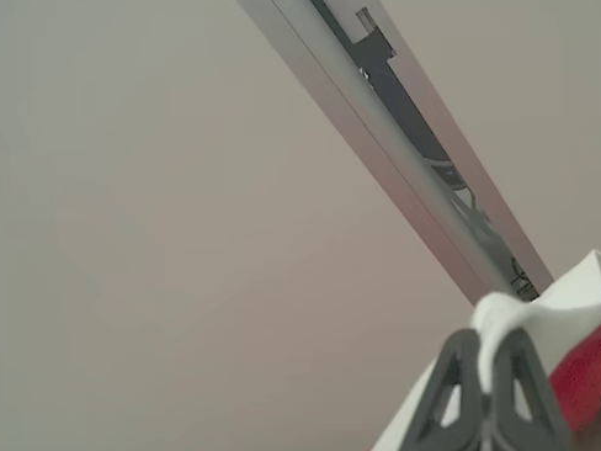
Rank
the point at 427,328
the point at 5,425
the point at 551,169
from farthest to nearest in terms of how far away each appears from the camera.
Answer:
1. the point at 5,425
2. the point at 427,328
3. the point at 551,169

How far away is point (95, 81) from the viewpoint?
1.494ft

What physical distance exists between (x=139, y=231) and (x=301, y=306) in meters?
0.131

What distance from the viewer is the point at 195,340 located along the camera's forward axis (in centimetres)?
54.4

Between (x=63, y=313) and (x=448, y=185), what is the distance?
12.87 inches

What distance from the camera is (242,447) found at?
1.951 feet

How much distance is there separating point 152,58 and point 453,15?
198 mm

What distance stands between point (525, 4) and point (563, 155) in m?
0.108

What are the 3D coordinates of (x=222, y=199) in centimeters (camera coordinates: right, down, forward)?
(-5.4, -1.9, 47.8)

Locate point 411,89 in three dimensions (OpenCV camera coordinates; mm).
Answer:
(75, -93, 414)

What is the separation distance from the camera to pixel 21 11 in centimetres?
44.3

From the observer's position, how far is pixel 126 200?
49.4 centimetres

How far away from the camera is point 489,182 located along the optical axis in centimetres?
43.0

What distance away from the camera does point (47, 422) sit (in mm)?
616

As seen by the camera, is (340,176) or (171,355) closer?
(340,176)

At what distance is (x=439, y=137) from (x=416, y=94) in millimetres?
34

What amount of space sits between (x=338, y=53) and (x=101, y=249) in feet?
0.779

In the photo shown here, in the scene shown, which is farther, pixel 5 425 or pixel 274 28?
pixel 5 425

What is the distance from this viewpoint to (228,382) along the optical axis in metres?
0.559

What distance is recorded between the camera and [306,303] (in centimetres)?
50.8

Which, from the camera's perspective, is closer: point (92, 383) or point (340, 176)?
point (340, 176)

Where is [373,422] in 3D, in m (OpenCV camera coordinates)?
(0.065, 0.179, 0.554)

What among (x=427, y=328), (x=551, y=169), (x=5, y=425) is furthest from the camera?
(x=5, y=425)
